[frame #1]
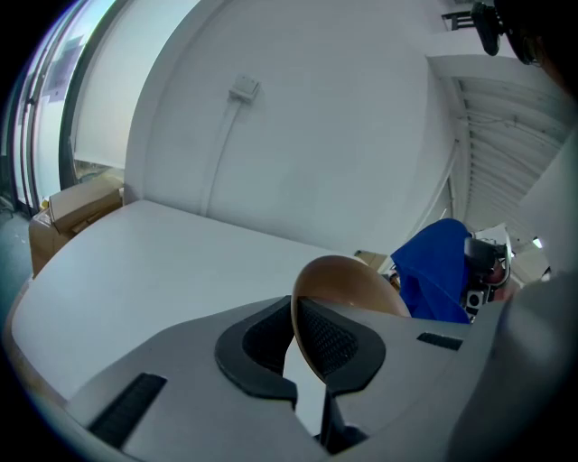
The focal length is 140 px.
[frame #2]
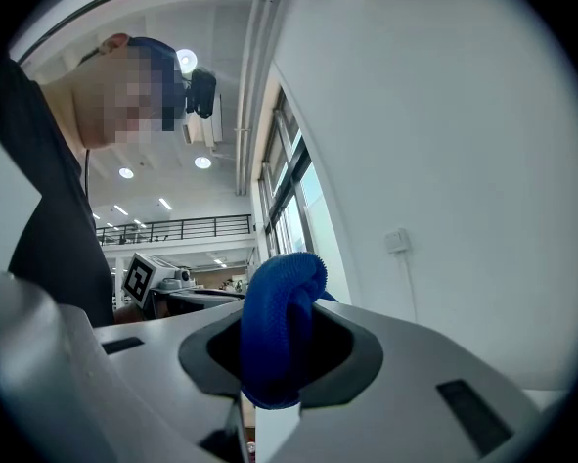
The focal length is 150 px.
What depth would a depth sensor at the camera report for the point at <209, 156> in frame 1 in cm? 42.3 centimetres
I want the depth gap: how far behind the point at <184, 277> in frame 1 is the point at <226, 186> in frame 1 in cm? 23.0 centimetres
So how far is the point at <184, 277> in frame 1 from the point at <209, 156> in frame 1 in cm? 41.8 centimetres
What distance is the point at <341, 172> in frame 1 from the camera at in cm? 62.5 centimetres
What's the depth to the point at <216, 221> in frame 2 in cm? 472.4 centimetres
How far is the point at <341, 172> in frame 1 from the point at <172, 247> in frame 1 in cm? 74.2 centimetres
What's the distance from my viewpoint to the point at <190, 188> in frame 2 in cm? 437.8 centimetres
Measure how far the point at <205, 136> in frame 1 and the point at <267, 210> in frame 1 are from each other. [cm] 38.5 centimetres
